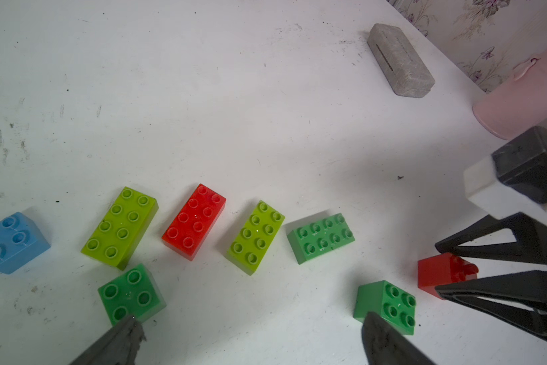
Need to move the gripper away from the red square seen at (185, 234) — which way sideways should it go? right
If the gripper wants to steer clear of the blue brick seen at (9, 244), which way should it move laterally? right
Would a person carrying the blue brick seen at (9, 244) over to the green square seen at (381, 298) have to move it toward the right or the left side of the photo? right
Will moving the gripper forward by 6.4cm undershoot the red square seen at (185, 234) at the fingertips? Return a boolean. true
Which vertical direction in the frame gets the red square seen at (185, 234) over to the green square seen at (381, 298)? down
